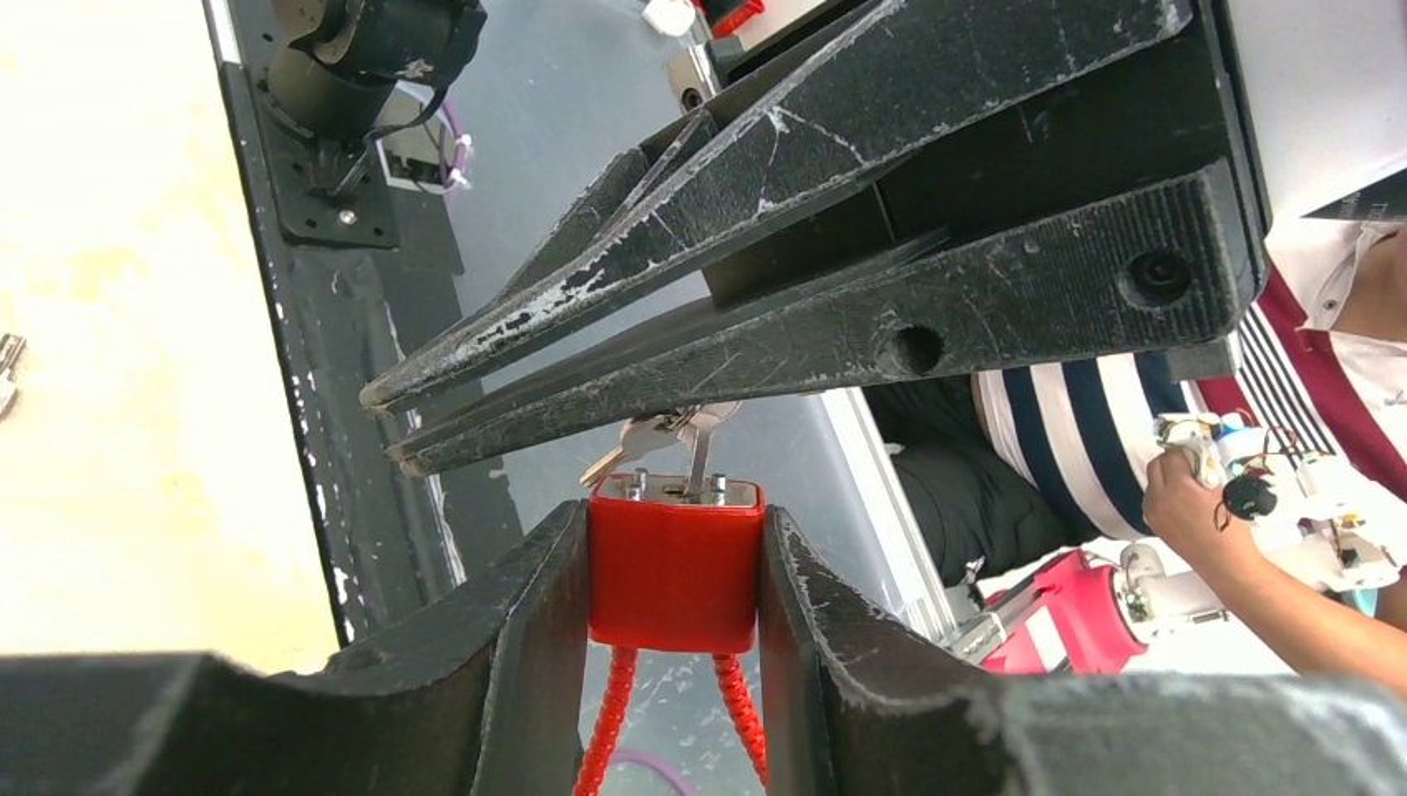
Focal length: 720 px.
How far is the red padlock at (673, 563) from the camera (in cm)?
13.2
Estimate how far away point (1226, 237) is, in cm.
8.9
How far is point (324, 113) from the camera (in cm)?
43.0
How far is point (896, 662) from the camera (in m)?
0.067
